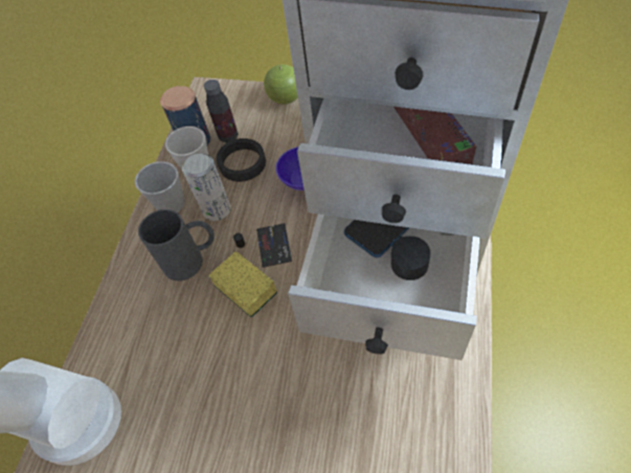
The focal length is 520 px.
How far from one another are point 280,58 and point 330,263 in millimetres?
1679

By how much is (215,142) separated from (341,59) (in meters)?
0.63

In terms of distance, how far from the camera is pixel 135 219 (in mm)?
1017

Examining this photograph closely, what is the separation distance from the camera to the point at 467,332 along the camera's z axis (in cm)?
58.3

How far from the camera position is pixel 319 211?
0.64m

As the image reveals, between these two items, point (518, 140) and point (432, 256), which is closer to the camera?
point (518, 140)

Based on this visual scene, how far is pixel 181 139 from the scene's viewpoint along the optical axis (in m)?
1.04

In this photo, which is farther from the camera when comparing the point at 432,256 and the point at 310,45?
the point at 432,256

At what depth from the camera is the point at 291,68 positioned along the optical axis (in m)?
1.11

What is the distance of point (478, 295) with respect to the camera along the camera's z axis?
2.817 feet

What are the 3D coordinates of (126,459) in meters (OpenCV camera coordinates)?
(-0.270, 0.321, 0.774)

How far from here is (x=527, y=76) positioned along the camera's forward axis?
0.50 metres

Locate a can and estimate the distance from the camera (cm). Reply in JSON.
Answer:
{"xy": [206, 186], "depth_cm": 91.1}

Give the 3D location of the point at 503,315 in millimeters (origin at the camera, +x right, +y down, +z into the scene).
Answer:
(552, 231, 1490)

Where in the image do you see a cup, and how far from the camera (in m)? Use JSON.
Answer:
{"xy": [159, 181], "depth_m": 1.014}

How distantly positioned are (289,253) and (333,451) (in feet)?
1.13

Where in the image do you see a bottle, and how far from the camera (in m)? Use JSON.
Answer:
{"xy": [220, 111], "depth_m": 1.037}

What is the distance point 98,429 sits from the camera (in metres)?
0.77

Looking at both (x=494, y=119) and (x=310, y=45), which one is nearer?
(x=310, y=45)

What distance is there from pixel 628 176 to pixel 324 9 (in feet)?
5.36
